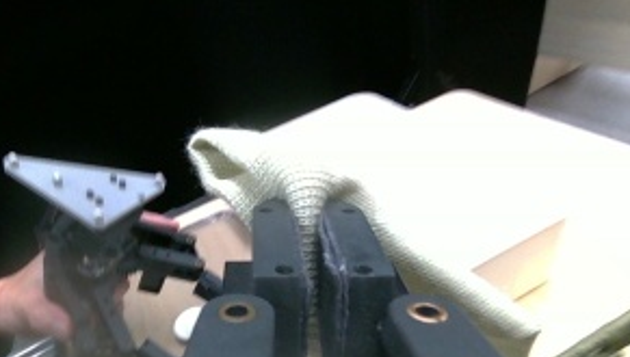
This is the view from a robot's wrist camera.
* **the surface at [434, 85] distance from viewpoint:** 165.8cm
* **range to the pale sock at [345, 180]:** 12.4cm
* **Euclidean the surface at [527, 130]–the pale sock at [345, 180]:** 53.6cm
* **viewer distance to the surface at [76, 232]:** 28.0cm
